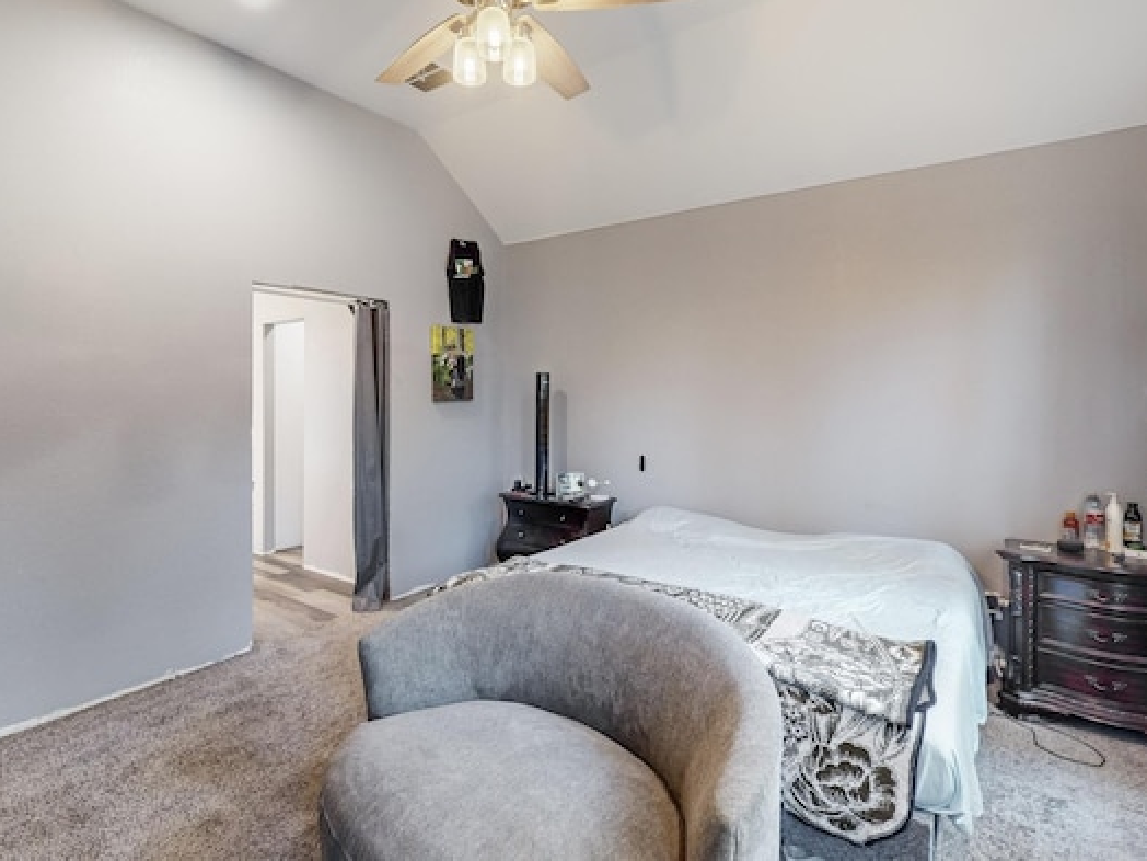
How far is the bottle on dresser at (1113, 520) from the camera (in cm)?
268.4
